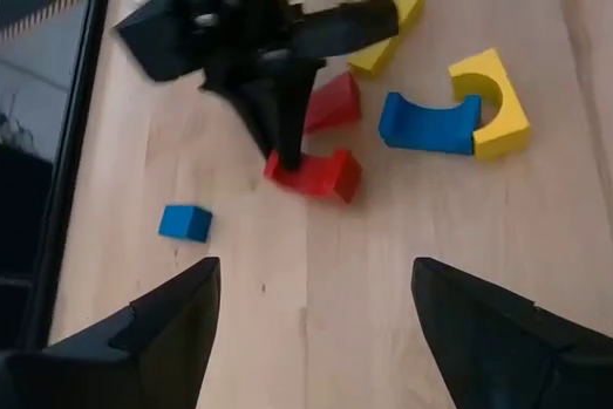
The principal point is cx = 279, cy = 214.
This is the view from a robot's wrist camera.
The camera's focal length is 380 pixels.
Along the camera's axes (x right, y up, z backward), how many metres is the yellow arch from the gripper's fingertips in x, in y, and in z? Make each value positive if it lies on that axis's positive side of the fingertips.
(0.130, 0.095, -0.136)
